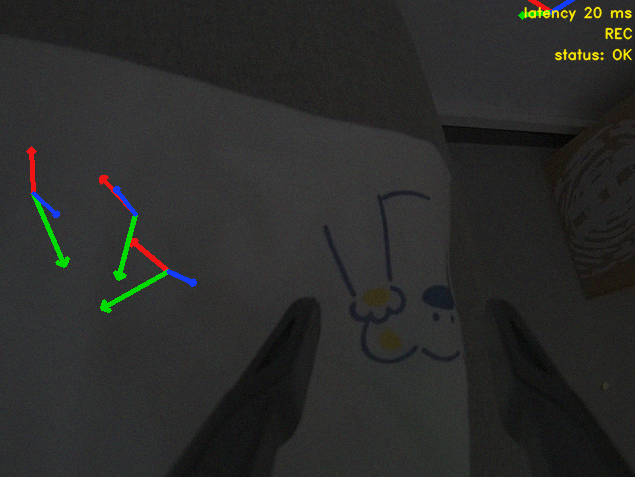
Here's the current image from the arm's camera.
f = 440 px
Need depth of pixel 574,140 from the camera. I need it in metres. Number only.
0.617

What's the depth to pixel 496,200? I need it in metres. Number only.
0.633

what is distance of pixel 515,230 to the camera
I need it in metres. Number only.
0.620

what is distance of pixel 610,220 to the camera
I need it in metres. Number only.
0.558

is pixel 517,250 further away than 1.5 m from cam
no

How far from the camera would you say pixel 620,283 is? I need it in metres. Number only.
0.548

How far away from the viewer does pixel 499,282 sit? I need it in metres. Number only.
0.581

